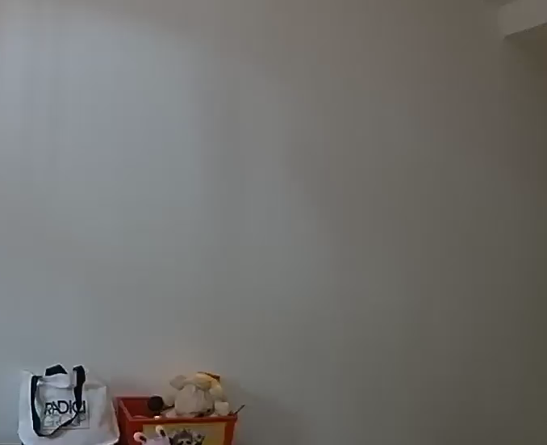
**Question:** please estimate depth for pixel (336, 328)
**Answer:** 185.9 cm.

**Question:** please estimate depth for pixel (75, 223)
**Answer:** 142.5 cm.

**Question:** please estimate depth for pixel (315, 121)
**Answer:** 187.6 cm.

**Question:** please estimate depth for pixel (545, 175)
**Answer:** 268.1 cm.

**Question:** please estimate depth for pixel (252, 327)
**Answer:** 168.6 cm.

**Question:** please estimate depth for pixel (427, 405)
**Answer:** 211.1 cm.

